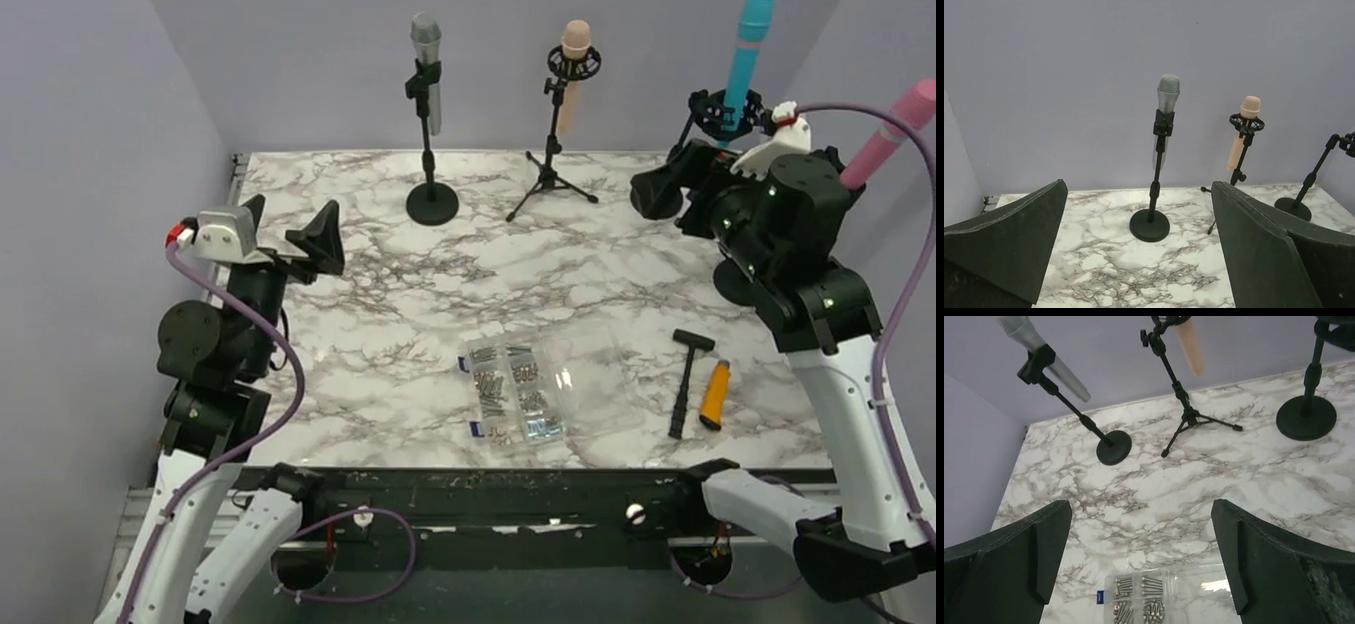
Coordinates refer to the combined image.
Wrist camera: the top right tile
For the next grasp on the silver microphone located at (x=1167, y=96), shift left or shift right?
Right

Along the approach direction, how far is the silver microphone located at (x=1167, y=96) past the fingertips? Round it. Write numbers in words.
Thirty-five centimetres

